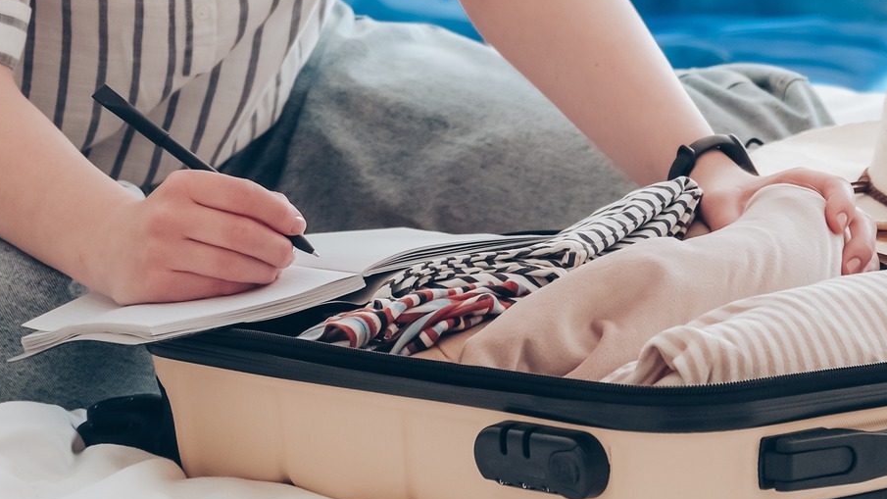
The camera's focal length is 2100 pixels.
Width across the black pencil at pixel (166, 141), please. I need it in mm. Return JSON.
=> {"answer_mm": 8}
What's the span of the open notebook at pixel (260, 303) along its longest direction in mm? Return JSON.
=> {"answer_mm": 269}
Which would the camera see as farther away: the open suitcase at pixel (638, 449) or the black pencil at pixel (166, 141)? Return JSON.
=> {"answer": "black pencil"}
